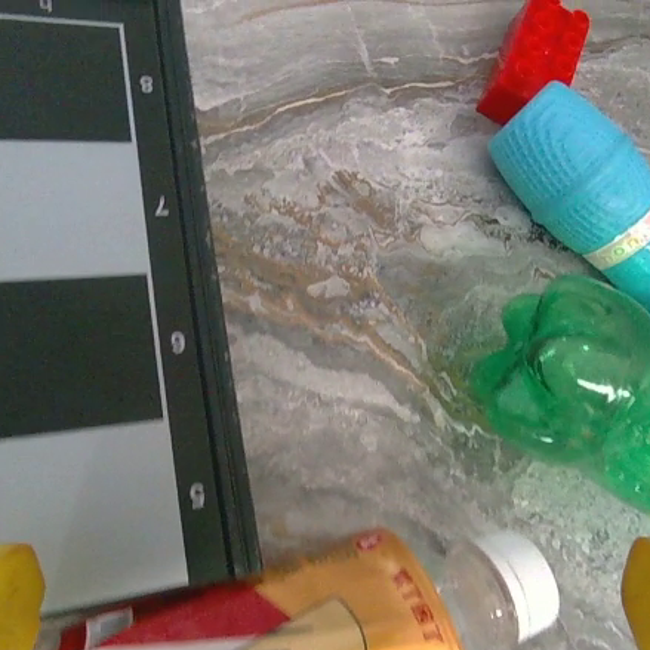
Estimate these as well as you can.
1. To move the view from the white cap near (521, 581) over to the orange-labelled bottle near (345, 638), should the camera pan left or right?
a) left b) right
a
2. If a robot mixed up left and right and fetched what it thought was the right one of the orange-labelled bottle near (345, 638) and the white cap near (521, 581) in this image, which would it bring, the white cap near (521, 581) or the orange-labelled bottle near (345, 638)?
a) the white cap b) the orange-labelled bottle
b
